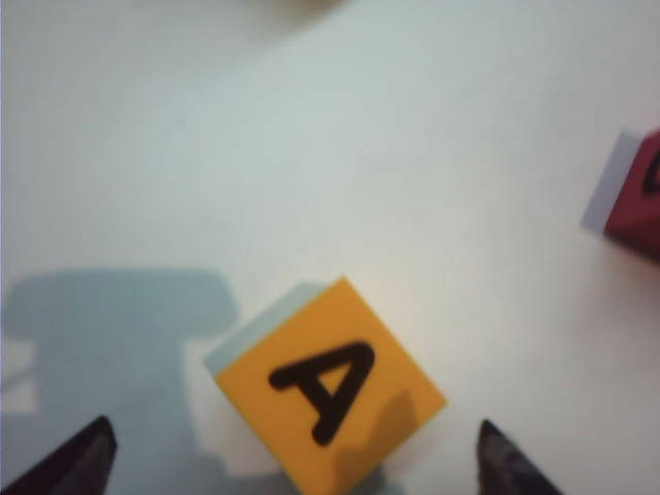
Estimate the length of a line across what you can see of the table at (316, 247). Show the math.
True size ~ 25.2 cm
Endpoints: (7, 247), (616, 247)
Apparent size = 616 - 7 = 609 px
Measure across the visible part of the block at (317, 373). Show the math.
True size ~ 4.9 cm
Endpoints: (279, 324), (383, 457)
Apparent size = sqrt((383 - 279)**2 + (457 - 324)**2) = 169 px
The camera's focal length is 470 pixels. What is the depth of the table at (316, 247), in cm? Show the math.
Distance = focal length * true size / apparent size = 470 * 25.2 / 609 = 19.4 cm
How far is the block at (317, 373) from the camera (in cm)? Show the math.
Distance = focal length * true size / apparent size = 470 * 4.9 / 169 = 13.6 cm
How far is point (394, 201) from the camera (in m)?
0.200
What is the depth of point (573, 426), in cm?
19.0
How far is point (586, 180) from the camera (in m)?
0.207
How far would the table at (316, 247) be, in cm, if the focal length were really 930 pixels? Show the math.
Distance = focal length * true size / apparent size = 930 * 25.2 / 609 = 38.5 cm
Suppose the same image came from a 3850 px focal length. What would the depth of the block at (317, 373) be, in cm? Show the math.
Distance = focal length * true size / apparent size = 3850 * 4.9 / 169 = 111.6 cm
